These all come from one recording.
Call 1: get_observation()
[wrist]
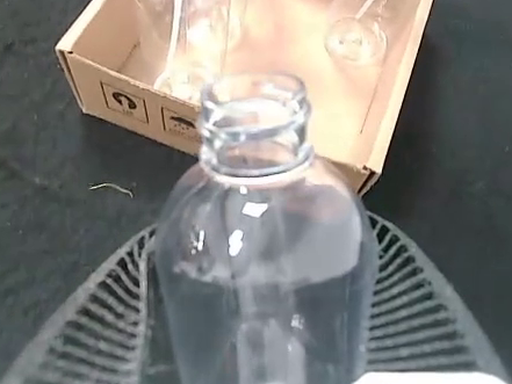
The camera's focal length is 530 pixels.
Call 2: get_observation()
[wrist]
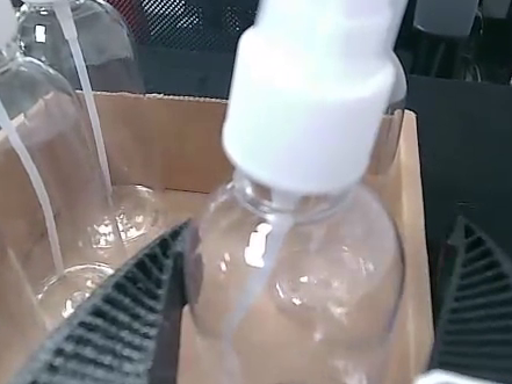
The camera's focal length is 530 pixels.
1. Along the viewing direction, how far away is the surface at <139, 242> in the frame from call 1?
Maybe 4.6 in.
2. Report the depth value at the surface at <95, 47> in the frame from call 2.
Maybe 6.6 in.
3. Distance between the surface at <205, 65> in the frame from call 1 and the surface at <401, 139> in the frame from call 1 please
Roughly 4.6 in in a straight line.
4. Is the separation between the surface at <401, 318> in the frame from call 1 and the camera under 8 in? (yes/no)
Yes.
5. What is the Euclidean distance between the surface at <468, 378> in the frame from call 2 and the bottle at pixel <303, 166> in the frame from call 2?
Roughly 1.5 in.
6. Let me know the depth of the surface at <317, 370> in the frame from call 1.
About 4.2 in.
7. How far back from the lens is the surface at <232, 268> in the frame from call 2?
Looks like 3.9 in.
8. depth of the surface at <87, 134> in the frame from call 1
I'd estimate 11.1 in.
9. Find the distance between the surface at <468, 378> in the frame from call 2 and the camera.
It's about 3.1 in away.
